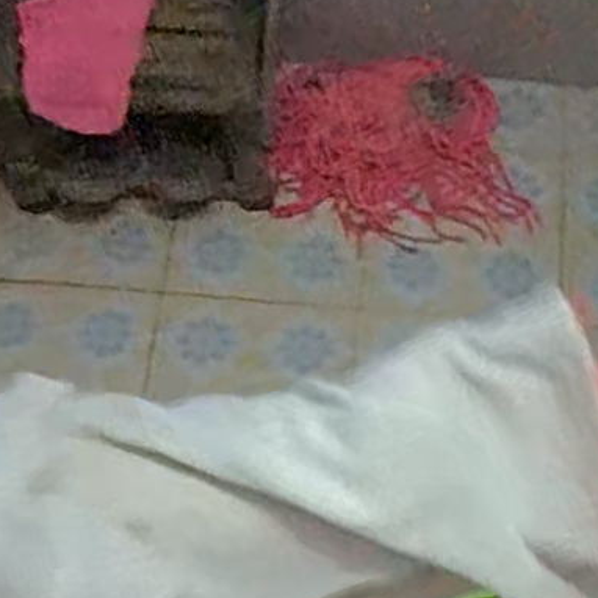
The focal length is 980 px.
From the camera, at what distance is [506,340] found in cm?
35.5

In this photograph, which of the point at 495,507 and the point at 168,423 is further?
the point at 168,423

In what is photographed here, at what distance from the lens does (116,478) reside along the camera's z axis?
37.5cm

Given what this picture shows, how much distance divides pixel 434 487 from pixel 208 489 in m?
0.087

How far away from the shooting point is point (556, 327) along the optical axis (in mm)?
348

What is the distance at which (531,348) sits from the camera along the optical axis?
1.147 feet

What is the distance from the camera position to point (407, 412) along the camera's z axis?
35.7 cm

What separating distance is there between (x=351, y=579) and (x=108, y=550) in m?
0.094

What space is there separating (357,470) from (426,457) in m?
0.026

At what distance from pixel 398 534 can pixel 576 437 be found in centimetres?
7.2

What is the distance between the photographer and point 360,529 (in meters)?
0.353

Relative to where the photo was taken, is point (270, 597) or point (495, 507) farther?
point (270, 597)

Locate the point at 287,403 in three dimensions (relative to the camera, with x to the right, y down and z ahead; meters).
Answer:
(-0.005, 0.041, 0.381)

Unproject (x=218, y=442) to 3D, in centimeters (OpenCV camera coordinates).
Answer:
(-3.1, 5.6, 37.8)

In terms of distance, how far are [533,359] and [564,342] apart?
1.2cm

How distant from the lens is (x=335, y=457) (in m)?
0.359

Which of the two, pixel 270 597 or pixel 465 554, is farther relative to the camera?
pixel 270 597

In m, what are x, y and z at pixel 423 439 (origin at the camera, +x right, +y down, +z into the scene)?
(0.045, 0.051, 0.352)

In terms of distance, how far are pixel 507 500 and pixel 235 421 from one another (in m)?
0.109

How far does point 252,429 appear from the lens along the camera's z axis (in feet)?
1.233

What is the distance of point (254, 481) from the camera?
36.7cm
